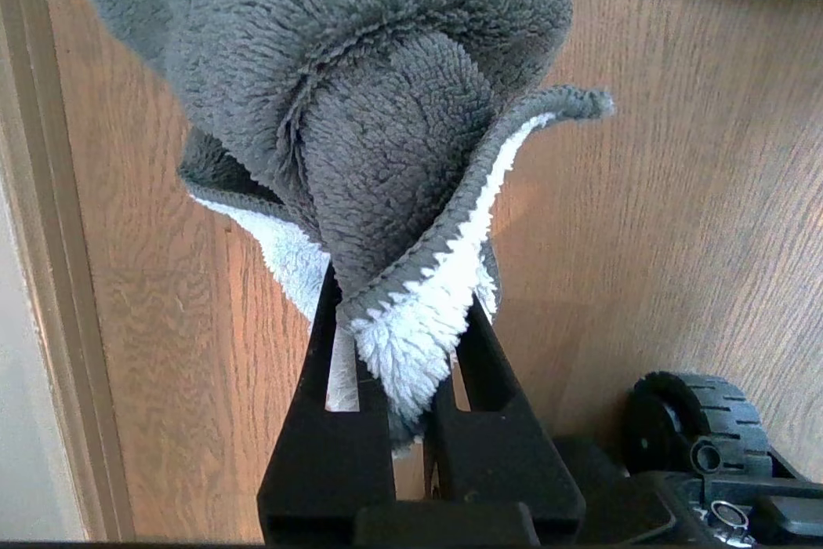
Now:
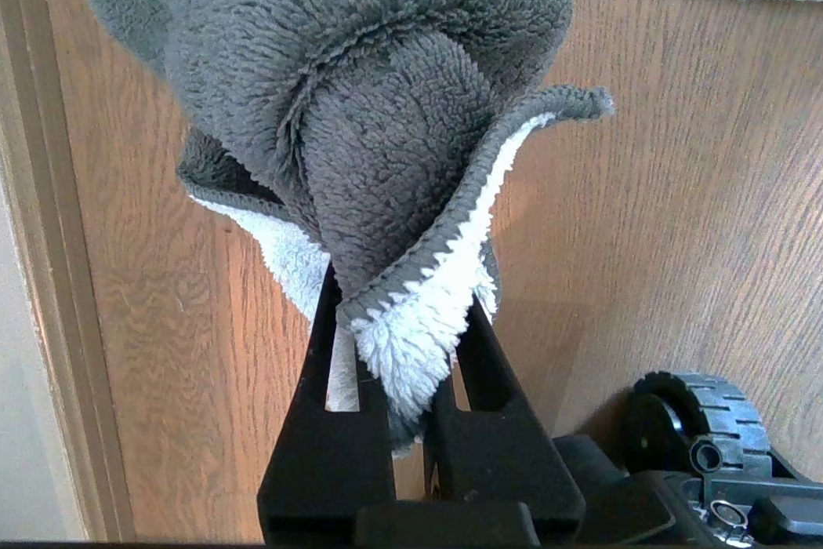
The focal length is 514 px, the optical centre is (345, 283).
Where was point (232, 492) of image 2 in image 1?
[232, 492]
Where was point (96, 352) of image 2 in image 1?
[96, 352]
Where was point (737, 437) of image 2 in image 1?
[737, 437]
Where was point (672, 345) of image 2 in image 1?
[673, 345]
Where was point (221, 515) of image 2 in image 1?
[221, 515]
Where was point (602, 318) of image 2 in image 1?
[602, 318]
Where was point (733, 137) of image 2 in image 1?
[734, 138]
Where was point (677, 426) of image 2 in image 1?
[678, 426]
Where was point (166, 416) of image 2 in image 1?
[166, 416]
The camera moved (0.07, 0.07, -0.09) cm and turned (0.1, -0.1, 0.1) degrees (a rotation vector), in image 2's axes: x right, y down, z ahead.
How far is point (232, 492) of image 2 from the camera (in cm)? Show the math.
Match in image 1: (232, 492)
Lens distortion: small
Without the rotation = (232, 492) rotated by (-0.1, 0.1, -0.1) degrees = (233, 493)
Disparity in x = 233 − 232 = 1 px, too small to triangulate
Depth ≈ 63.2 cm
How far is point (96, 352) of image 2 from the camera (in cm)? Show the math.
Match in image 1: (96, 352)
Lens distortion: small
Without the rotation = (96, 352) rotated by (-0.1, 0.1, -0.1) degrees = (97, 353)
Disparity in x = 97 − 96 = 1 px, too small to triangulate
Depth ≈ 52.2 cm
